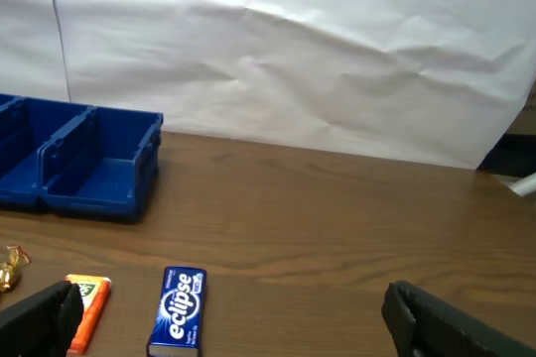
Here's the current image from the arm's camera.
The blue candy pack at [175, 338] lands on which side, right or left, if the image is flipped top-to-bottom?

Left.

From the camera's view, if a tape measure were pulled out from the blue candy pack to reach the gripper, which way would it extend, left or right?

Right.

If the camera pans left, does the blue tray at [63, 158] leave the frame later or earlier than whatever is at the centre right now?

Later.

